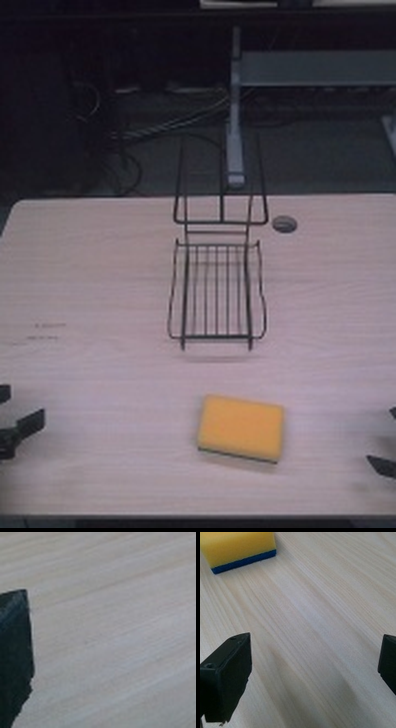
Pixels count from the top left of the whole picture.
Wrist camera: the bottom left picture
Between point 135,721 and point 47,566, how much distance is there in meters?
0.090

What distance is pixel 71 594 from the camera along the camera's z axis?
0.198 meters

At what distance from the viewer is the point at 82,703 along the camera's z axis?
167 mm

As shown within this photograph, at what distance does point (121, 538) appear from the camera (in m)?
0.227

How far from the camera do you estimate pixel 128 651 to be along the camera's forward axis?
184 millimetres

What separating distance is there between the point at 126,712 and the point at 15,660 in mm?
85

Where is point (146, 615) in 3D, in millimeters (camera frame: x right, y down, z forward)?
(24, -7, 196)

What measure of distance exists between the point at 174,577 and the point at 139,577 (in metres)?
0.020

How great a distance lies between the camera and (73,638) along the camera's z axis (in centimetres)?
18.4

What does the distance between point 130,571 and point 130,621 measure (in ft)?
0.108

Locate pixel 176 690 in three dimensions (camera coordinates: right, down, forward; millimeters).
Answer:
(35, 26, 175)

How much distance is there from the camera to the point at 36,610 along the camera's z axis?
189mm

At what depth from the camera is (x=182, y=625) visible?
0.644ft

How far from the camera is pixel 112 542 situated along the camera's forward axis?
0.732 feet

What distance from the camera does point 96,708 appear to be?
16.6 cm

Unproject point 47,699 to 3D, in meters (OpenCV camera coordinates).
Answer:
(-0.019, 0.027, 0.166)
